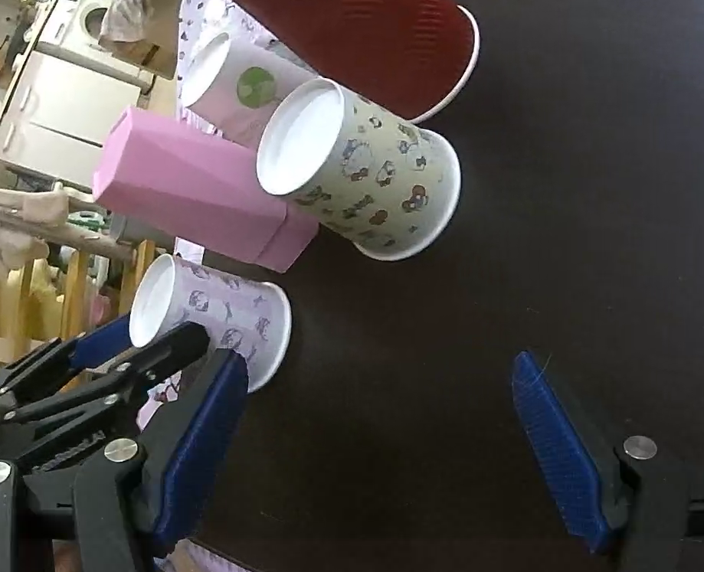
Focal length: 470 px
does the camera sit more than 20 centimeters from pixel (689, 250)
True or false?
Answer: False.
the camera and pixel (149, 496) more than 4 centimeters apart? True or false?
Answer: True.
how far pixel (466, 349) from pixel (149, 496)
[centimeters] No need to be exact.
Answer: About 14 centimeters.
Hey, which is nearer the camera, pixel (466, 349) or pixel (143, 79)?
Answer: Pixel (466, 349).
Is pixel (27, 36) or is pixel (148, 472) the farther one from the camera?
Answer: Pixel (27, 36).
